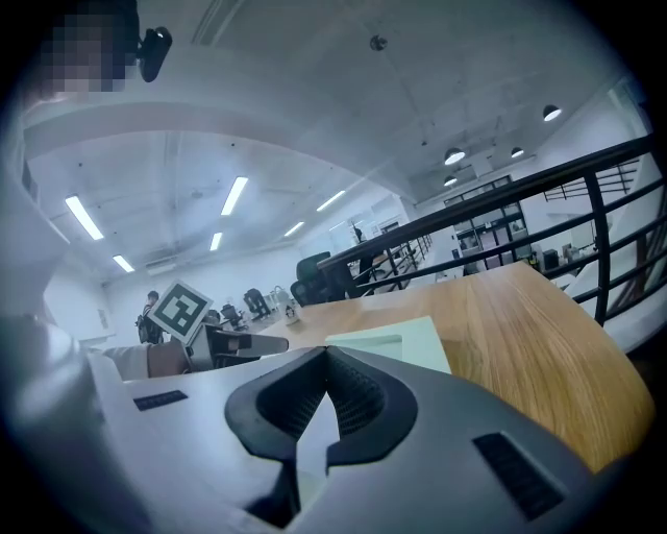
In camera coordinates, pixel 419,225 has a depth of 625 mm.
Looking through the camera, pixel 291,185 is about 3950 mm away.
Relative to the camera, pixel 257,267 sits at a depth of 5399 mm.
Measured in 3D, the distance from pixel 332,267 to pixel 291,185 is 3861 mm.
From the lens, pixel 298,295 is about 1181 mm away.
